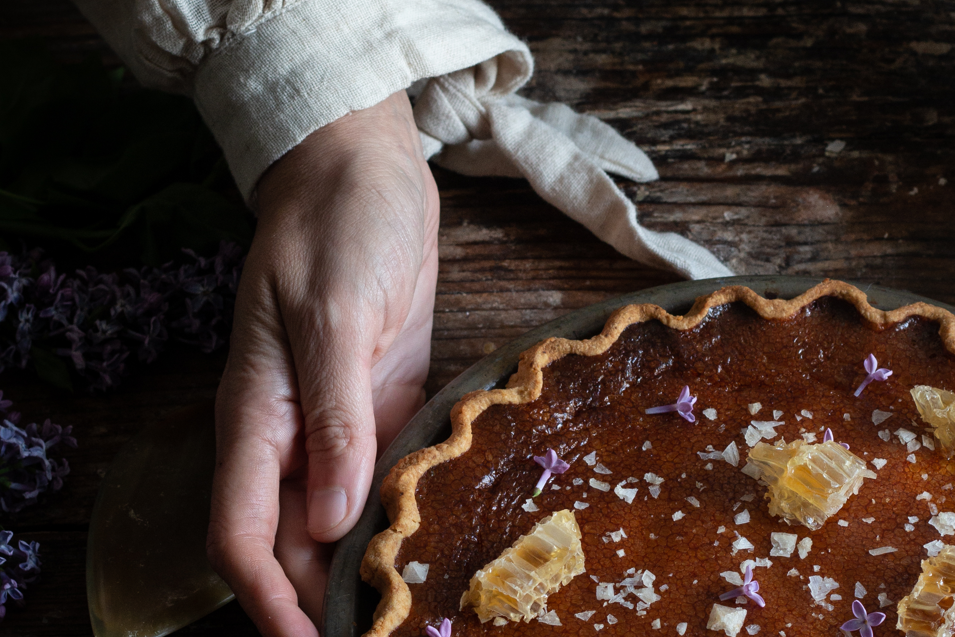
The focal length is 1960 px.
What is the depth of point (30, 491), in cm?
64.3
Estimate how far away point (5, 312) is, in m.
0.675
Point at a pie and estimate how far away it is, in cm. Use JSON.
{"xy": [780, 635], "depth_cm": 58.3}
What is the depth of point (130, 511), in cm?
63.0
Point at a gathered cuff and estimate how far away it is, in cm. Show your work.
Location: (343, 62)
Edge pixels: (198, 109), (492, 11)
Size in pixels = √((492 - 198)² + (109 - 11)²) = 310 px
Physical size ≈ 10.3 cm
Distance = focal length × physical size / size in pixels = 1960 × 10.3 / 310 = 65.1 cm
